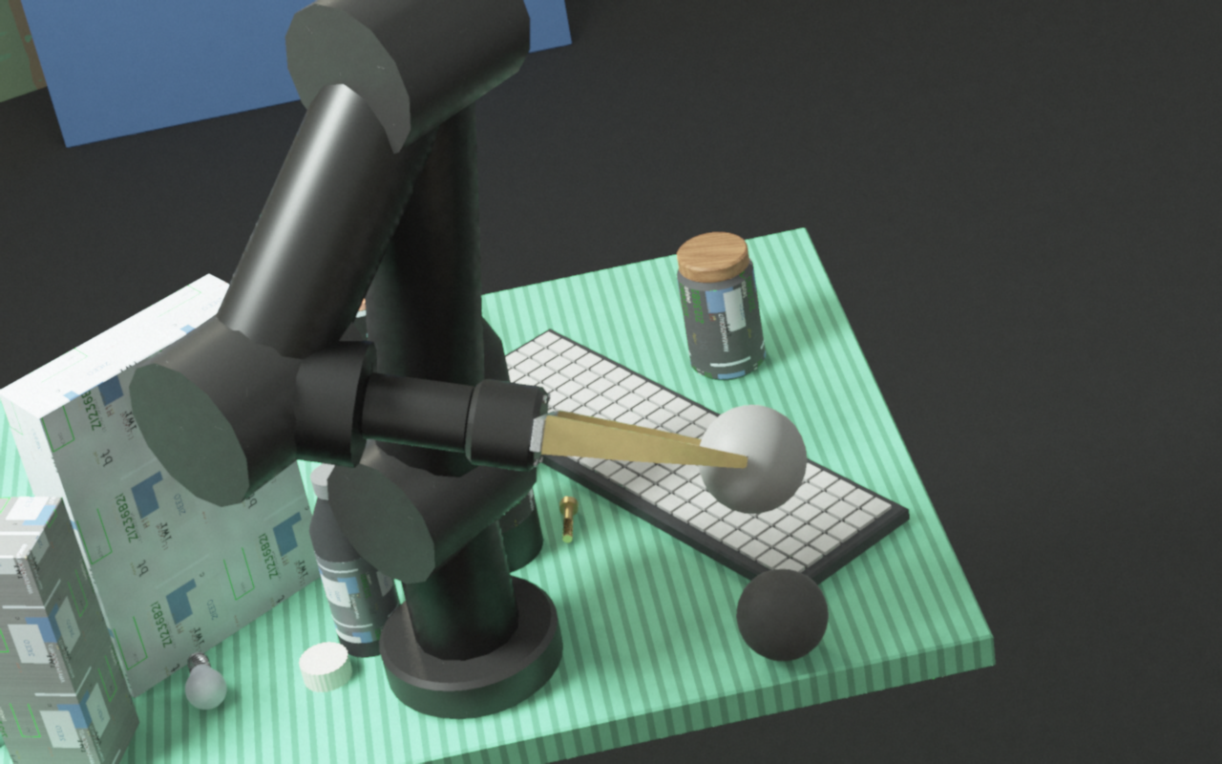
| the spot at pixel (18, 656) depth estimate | 170 cm |
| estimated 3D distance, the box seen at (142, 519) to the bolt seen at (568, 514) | 34 cm |
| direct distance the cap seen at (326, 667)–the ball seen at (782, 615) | 35 cm |
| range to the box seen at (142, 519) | 178 cm |
